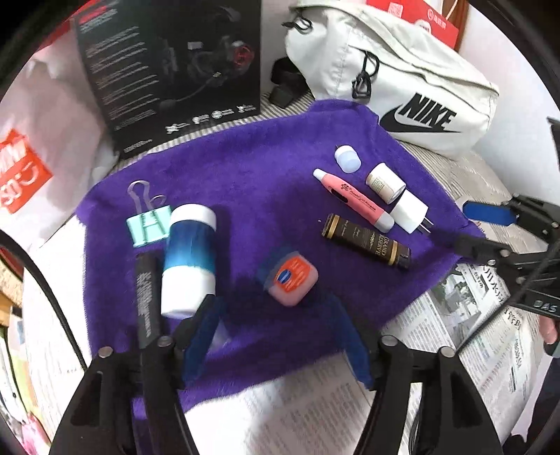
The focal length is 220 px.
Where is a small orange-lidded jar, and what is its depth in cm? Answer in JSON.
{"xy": [286, 274], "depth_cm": 13.7}
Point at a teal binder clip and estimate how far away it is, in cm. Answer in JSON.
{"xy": [148, 226], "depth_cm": 15.8}
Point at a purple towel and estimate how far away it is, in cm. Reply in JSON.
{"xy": [251, 173], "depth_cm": 20.4}
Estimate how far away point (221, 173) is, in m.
0.20
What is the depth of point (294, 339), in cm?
13.4
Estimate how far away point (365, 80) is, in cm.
18.3
